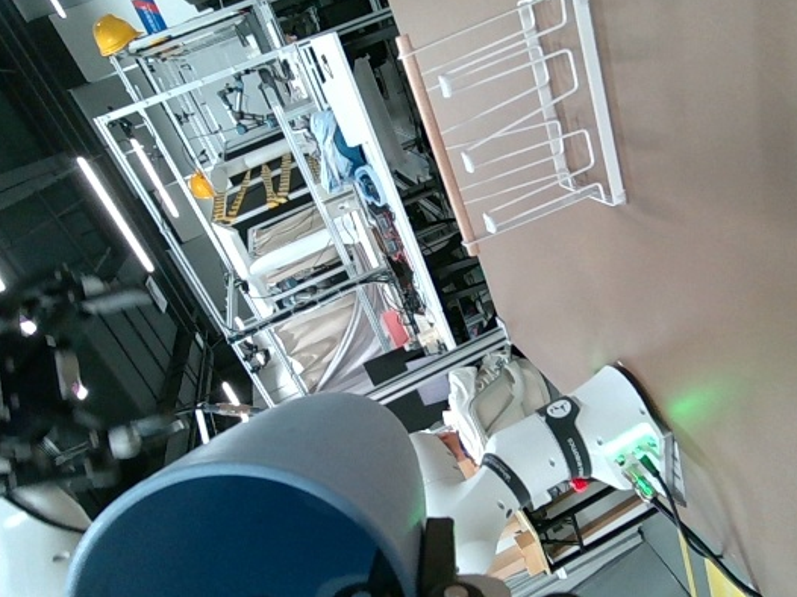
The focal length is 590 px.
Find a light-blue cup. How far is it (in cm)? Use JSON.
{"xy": [282, 509], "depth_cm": 20.8}
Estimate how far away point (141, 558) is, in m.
0.153
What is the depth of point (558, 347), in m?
1.293
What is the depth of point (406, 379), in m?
1.646
